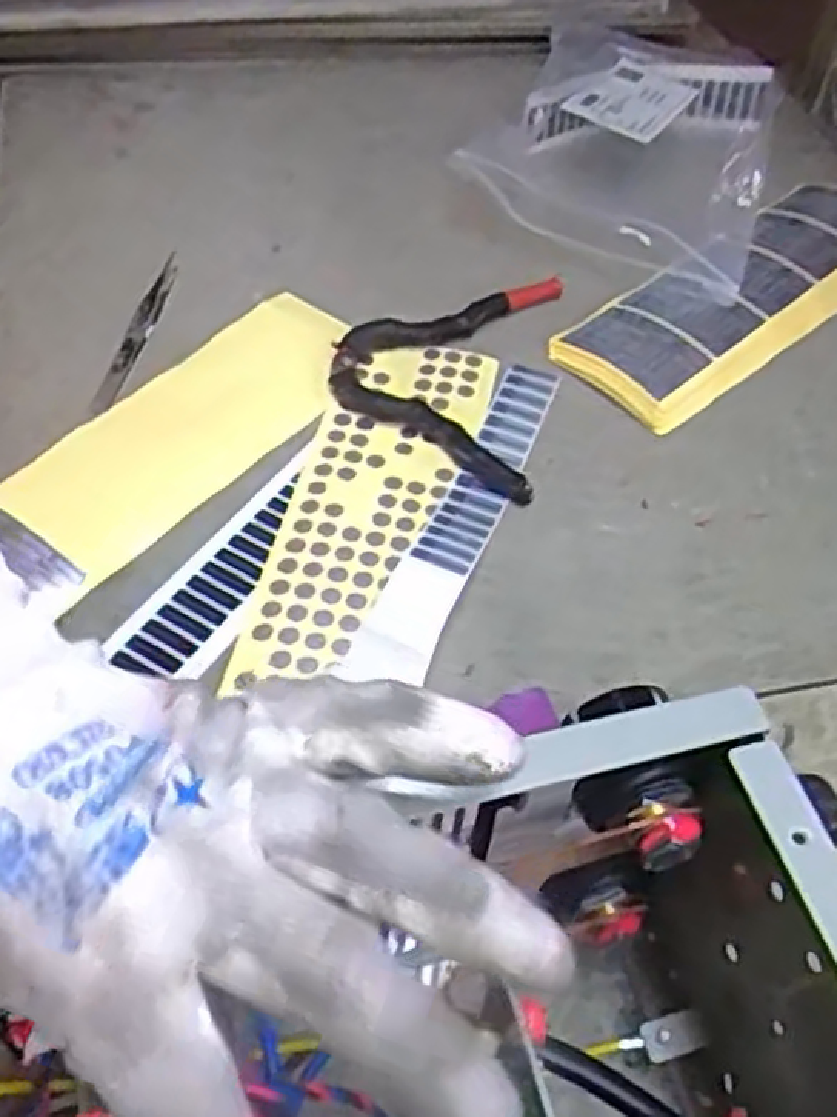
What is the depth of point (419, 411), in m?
0.59
